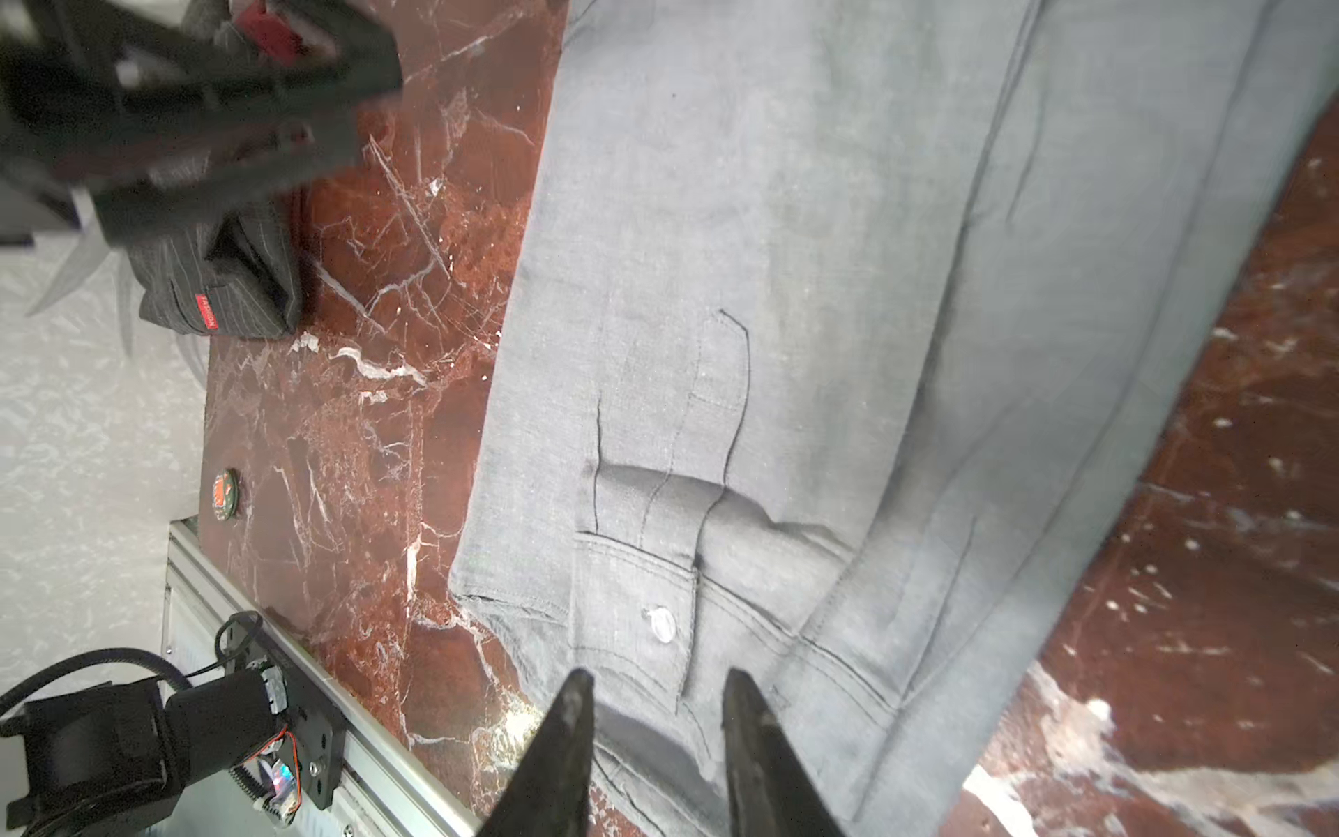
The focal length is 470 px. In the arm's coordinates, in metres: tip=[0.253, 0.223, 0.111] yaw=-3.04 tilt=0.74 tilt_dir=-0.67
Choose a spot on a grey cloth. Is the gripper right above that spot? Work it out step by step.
Grey cloth: at (830, 184)
Spot straight below the gripper: (779, 578)
Offset right in the picture ≈ 0.018 m
Offset up in the picture ≈ 0.128 m
Picture right, in the arm's axes = (cos(yaw), sin(yaw)) = (cos(-3.04), sin(-3.04)) = (-0.995, -0.101)
Picture up, in the arm's axes = (-sin(yaw), cos(yaw)) = (0.101, -0.995)
Move = offset right × picture right + offset up × picture up = 0.018 × (-0.995, -0.101) + 0.128 × (0.101, -0.995) = (-0.005, -0.129) m
Goal = tip + move = (0.253, 0.223) + (-0.005, -0.129) = (0.248, 0.094) m
Distance to move = √((-0.005)² + (-0.129)²) = 0.129 m
Lined up (within 0.02 m)? 0.129 ≥ 0.02, so no
